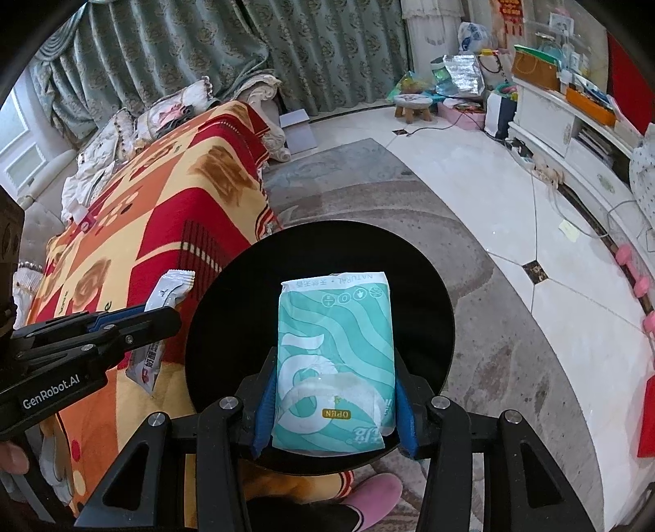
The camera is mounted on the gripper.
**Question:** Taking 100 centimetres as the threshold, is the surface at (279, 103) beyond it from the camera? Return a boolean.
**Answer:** True

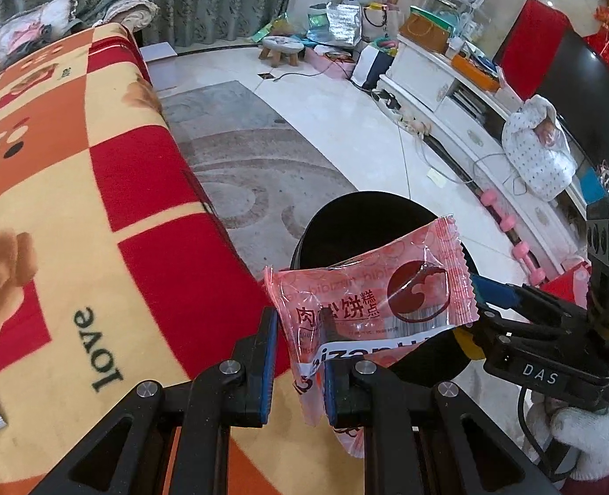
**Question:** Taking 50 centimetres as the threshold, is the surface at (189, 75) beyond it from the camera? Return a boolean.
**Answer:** True

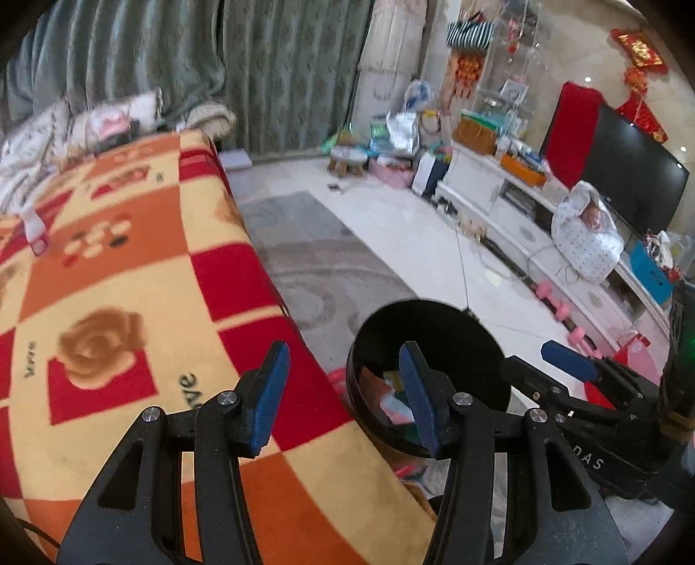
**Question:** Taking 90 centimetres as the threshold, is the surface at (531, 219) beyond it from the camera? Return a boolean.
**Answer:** True

